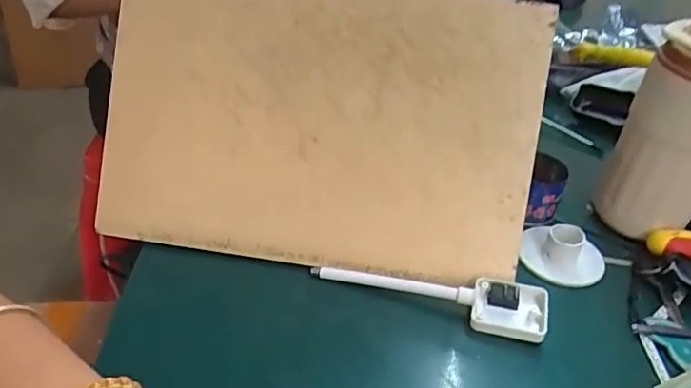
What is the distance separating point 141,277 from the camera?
40.4cm

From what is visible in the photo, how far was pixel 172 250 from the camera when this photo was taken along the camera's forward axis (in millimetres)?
404

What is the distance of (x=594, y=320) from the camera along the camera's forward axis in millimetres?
386

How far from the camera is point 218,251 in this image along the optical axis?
405 mm

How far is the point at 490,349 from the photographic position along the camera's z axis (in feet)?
1.188

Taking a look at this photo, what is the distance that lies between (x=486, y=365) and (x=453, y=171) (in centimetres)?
12.8

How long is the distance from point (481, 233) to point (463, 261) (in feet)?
0.076

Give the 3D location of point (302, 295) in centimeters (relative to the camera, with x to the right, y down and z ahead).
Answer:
(-3.1, 7.1, 39.8)

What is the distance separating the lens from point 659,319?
0.389 metres

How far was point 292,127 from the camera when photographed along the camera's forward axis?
39.2cm

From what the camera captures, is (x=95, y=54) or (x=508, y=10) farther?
(x=95, y=54)

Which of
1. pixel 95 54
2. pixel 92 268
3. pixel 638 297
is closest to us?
pixel 638 297

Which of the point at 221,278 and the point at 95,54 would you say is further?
the point at 95,54

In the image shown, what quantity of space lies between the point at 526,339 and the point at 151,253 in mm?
264

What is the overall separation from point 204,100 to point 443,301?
0.224m

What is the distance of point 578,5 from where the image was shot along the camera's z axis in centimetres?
116.3

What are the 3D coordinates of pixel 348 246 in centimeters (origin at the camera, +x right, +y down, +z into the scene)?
(0.2, 3.7, 39.8)

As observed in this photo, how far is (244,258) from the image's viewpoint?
40.4 cm

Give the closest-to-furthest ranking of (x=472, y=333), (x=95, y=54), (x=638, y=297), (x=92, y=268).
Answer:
(x=472, y=333), (x=638, y=297), (x=95, y=54), (x=92, y=268)

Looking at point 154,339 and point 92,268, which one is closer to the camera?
point 154,339

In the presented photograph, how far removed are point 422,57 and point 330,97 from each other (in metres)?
0.067

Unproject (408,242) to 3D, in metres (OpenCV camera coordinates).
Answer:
(0.044, 0.034, 0.396)

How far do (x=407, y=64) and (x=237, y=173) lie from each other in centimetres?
15.2
